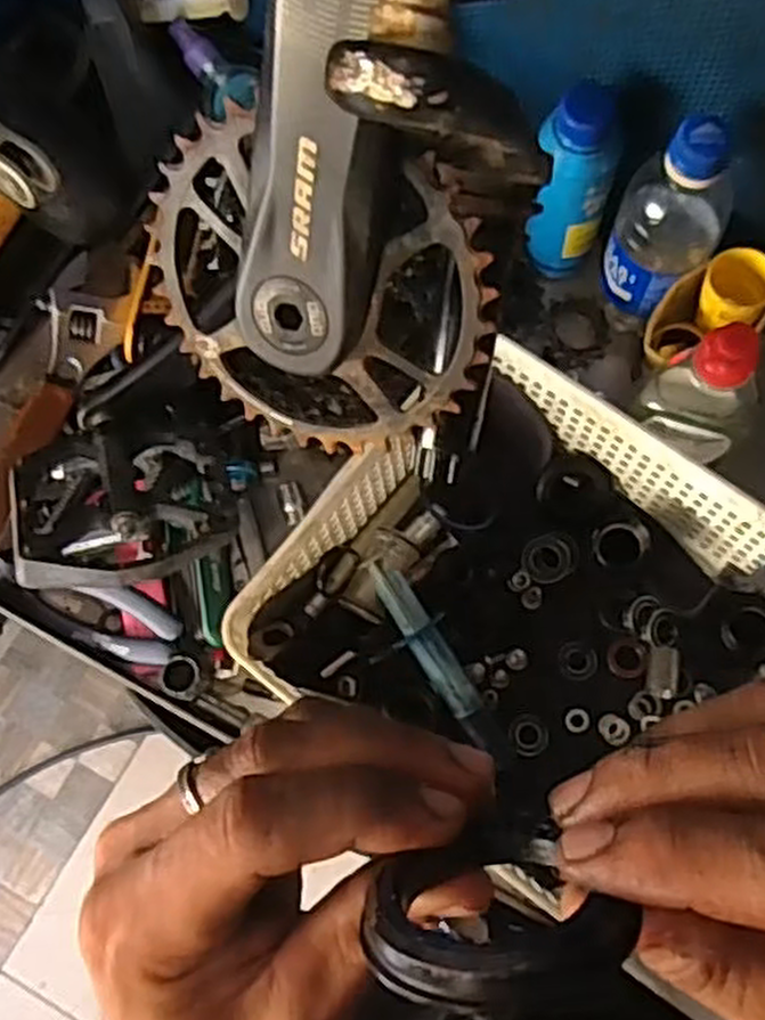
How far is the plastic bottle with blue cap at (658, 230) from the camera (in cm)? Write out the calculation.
Edge pixels: (712, 113), (633, 318)
True size: about 13.2 cm
Size in pixels = sqrt((712 - 633)^2 + (318 - 113)^2) = 220 px
Focal length: about 900 px
Depth = focal length * true size / size in pixels = 900 * 13.2 / 220 = 54.0 cm
